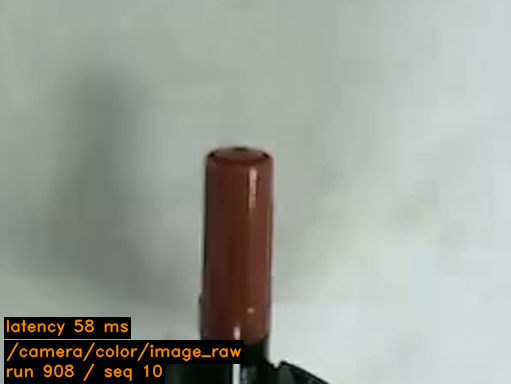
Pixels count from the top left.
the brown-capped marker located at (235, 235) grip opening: 11 millimetres
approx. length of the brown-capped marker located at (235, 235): 30 millimetres
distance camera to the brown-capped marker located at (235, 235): 116 millimetres
